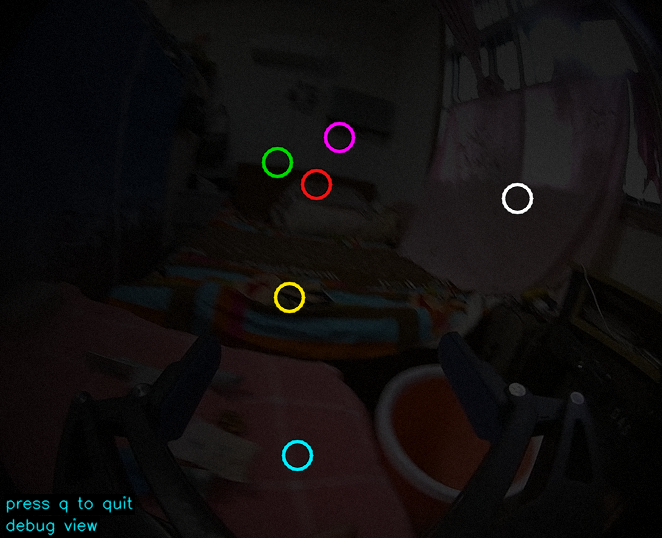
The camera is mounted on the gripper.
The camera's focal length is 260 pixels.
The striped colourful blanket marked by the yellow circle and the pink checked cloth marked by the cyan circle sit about 519 millimetres from each other.
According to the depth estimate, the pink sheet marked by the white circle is 969 millimetres from the camera.
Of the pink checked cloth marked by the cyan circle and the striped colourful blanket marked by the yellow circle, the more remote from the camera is the striped colourful blanket.
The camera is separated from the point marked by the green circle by 2403 millimetres.
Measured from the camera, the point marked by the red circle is 2163 millimetres away.
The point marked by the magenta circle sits 2442 millimetres from the camera.
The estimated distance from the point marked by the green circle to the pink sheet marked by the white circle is 2148 millimetres.
